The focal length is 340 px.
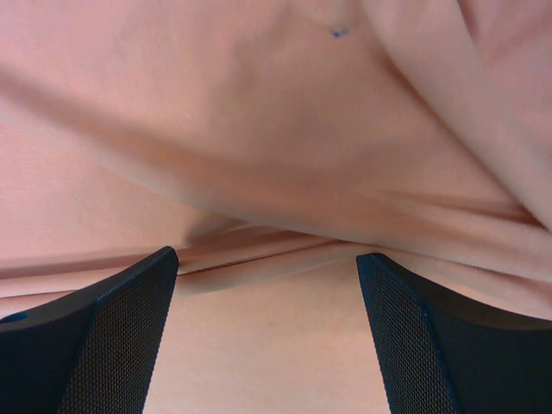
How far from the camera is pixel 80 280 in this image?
18.5cm

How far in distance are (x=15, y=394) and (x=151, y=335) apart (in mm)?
59

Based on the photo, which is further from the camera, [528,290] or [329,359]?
[329,359]

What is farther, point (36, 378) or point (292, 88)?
point (292, 88)

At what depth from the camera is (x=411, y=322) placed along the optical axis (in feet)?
0.30

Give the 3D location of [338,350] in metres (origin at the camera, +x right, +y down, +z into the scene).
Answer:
(0.032, 0.076, 0.180)

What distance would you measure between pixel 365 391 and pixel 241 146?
15.4 cm

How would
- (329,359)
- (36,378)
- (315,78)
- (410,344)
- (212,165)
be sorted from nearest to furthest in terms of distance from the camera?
1. (36,378)
2. (410,344)
3. (315,78)
4. (212,165)
5. (329,359)

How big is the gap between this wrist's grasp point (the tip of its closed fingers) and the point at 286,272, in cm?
1.7

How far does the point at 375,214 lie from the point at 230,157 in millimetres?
65

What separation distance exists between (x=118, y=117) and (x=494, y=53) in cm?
14.1

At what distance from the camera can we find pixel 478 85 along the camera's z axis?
114 millimetres

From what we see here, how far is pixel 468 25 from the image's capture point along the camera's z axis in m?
0.11

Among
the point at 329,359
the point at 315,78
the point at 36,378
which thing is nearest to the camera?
the point at 36,378

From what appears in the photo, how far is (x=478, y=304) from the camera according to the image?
8.3 cm

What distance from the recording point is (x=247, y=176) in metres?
0.14

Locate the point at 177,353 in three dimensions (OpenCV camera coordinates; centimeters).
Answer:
(-6.1, 8.7, 20.2)

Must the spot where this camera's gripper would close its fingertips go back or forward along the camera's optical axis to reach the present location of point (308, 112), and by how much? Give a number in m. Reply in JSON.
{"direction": "back", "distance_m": 0.022}

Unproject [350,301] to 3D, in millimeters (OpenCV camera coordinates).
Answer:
(35, 45, 164)

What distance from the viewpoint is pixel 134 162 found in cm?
14.8

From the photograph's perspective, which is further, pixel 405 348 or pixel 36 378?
pixel 405 348

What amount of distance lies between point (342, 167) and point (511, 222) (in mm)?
71

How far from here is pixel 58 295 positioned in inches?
7.53

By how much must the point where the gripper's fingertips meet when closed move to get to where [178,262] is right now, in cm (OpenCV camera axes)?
(-4.0, 0.5, 0.6)

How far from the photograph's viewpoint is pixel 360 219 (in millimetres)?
143

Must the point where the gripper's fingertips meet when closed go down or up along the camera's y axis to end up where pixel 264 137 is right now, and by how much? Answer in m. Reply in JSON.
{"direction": "up", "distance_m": 0.048}

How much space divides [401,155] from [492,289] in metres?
0.08
